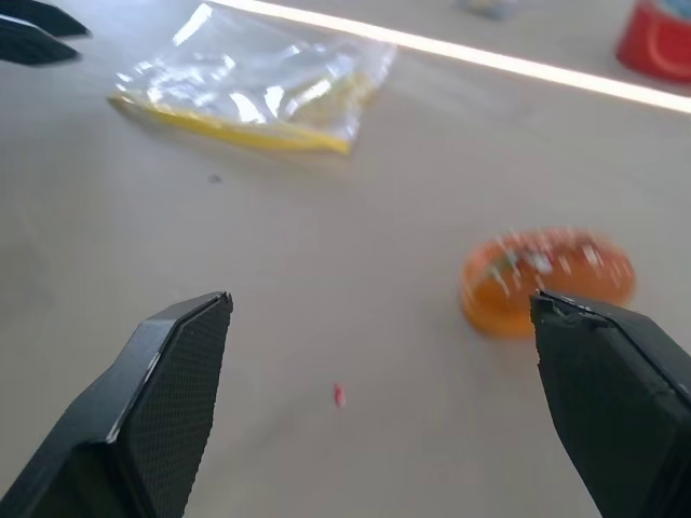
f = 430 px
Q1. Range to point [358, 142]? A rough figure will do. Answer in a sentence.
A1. It's 31 cm away.

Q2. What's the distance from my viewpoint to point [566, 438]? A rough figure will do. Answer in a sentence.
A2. I'd say 8 cm.

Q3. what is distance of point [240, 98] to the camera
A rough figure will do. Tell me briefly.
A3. 34 cm or so.

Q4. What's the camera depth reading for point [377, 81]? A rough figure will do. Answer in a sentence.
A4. Its depth is about 38 cm.

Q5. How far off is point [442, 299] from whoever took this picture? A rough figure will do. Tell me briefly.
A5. Around 21 cm.

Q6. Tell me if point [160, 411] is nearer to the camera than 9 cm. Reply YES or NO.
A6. YES.

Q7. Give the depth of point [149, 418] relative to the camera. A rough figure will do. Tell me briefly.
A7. 6 cm, roughly.

